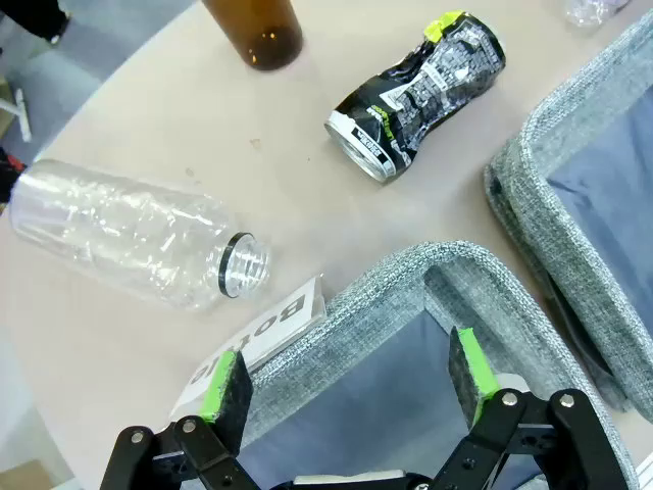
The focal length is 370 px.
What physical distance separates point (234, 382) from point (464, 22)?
0.244 metres

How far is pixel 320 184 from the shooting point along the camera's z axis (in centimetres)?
26.0

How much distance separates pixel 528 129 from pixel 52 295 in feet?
1.349

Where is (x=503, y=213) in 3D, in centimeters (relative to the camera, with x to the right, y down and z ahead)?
(11.6, -2.4, 22.5)

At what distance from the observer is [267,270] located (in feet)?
0.845

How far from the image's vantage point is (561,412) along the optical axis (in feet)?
0.264

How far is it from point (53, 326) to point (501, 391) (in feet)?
1.257

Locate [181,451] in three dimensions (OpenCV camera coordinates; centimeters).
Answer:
(-4.0, 5.6, 8.7)

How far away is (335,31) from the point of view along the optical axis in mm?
272

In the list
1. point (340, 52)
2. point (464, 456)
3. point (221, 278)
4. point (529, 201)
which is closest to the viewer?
point (464, 456)

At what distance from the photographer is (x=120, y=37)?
1.486 m

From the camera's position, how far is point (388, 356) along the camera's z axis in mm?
237

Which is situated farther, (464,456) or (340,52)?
(340,52)

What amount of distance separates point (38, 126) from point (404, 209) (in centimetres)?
216.9

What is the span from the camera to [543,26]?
9.50 inches

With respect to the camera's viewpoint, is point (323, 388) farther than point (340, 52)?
No

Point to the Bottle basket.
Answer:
(407, 276)

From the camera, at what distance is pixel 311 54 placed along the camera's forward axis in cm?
27.3
